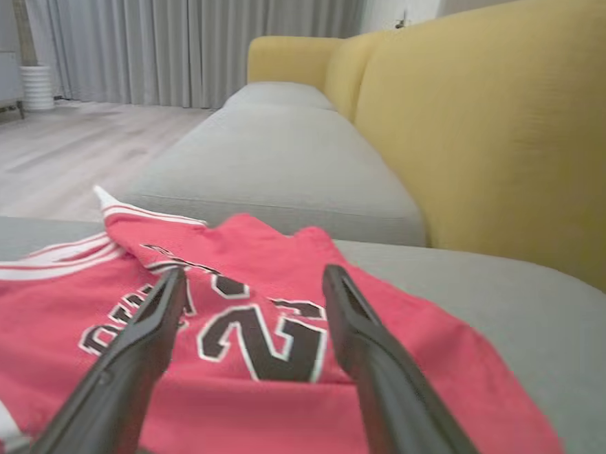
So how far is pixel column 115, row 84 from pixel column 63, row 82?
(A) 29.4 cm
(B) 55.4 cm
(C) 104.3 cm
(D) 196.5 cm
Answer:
B
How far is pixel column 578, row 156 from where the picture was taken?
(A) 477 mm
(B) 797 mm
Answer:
A
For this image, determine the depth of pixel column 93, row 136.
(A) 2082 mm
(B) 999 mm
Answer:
A
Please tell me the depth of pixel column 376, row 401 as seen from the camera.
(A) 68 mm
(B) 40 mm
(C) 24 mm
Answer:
A
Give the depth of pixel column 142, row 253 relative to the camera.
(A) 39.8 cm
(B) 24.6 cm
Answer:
B
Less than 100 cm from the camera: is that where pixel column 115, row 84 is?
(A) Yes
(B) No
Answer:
B
